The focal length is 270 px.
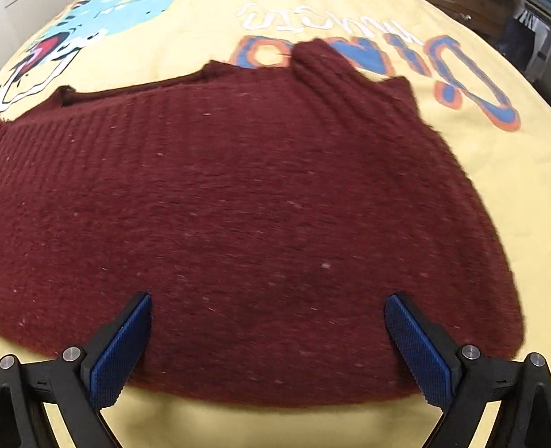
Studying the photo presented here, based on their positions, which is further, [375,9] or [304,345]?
[375,9]

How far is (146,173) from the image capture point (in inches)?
5.56

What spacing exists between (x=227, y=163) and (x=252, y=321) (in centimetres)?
8.3

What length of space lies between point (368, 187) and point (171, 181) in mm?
105

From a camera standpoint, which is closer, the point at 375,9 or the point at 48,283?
the point at 48,283

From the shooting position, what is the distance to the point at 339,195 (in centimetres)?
13.7

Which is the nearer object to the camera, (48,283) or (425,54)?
(48,283)

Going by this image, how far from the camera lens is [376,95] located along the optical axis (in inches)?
6.22

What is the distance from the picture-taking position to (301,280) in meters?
0.12

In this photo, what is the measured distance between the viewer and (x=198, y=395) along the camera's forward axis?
9.9cm

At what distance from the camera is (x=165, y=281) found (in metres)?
0.11

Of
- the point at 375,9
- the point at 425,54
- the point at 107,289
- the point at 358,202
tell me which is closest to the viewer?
the point at 107,289

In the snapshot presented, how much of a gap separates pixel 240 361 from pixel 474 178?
20.9 cm

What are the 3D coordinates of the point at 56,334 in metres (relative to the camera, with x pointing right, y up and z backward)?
(-0.109, -0.057, -0.096)

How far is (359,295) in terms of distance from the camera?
0.380ft

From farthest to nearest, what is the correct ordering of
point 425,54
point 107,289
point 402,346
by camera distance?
1. point 425,54
2. point 107,289
3. point 402,346

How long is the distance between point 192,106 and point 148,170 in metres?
0.06

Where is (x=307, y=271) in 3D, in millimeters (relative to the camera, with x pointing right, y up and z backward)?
(14, -21, -119)

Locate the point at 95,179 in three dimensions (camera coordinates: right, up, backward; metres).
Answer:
(-0.111, 0.027, -0.141)

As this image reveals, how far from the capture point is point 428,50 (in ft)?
0.94

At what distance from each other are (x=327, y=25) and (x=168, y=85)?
0.768ft

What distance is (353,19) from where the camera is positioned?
328 mm

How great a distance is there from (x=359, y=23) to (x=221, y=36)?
8.26 inches
